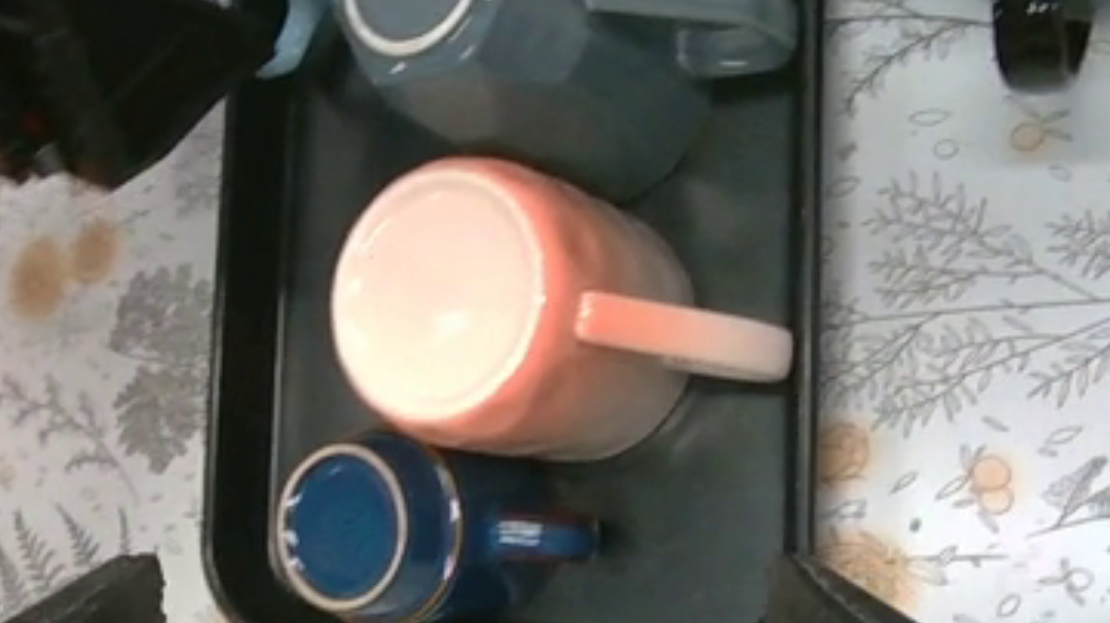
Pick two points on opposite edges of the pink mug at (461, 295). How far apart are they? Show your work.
Physical size ≈ 11.7 cm
Edges: (345, 237), (676, 403)
Apparent size = √((676 - 345)² + (403 - 237)²) = 370 px
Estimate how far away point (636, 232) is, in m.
0.376
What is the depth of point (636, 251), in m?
0.365
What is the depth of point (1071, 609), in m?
0.331
